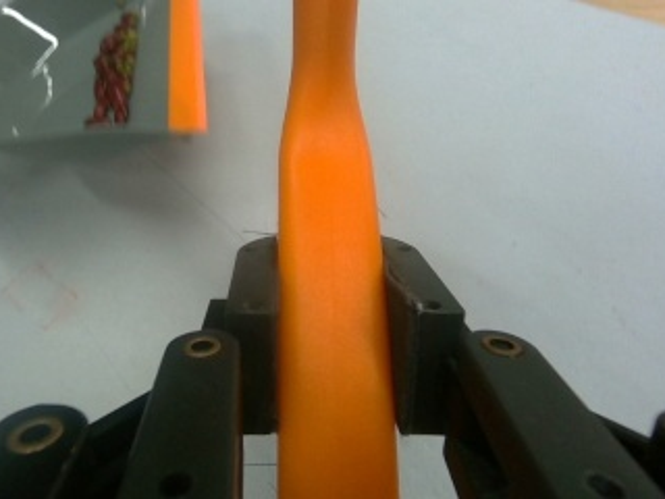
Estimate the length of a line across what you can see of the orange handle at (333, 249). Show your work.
True size ≈ 2.1 cm
Edges: (279, 249), (381, 249)
Apparent size = 381 - 279 = 102 px
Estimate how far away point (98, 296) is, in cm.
24.0
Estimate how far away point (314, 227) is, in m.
0.094
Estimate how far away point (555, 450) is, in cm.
5.0
